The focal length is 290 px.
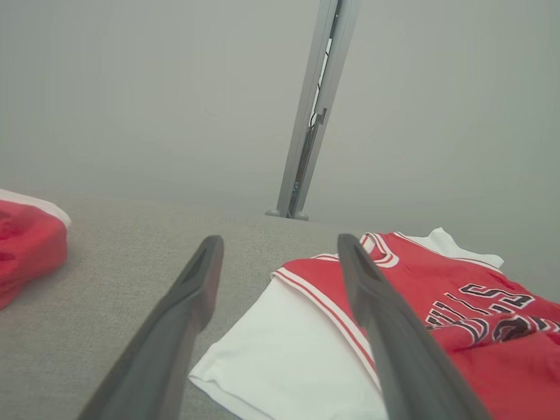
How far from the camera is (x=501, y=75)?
22.66 inches

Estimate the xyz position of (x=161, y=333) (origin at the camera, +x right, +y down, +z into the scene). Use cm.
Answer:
(-2.7, 2.9, 6.7)

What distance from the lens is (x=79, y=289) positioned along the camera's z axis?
0.23m

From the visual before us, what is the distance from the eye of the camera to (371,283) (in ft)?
0.26

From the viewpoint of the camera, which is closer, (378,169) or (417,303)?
(417,303)

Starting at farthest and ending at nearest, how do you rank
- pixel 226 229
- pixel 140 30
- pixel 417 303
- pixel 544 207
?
pixel 544 207, pixel 140 30, pixel 226 229, pixel 417 303

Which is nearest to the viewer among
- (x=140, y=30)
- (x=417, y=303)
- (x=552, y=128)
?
(x=417, y=303)

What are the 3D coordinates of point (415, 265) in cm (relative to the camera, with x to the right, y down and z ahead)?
(16.5, 6.8, 34.7)

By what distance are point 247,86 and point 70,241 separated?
418 mm

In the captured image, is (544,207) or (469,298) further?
(544,207)

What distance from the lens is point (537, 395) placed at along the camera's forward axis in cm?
20.2

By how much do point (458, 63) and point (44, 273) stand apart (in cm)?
73.7

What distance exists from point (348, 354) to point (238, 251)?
0.15 meters

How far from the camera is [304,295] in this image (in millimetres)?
269

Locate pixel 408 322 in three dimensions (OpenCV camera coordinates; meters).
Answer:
(0.030, 0.026, 0.067)

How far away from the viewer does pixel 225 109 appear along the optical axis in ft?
1.90

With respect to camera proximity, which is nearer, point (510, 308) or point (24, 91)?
point (510, 308)

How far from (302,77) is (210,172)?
28.3cm

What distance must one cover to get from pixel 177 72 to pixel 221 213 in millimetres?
321

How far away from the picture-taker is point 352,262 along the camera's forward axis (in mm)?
88

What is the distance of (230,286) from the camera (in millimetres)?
266

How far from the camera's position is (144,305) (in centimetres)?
22.9

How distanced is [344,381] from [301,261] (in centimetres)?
12.3
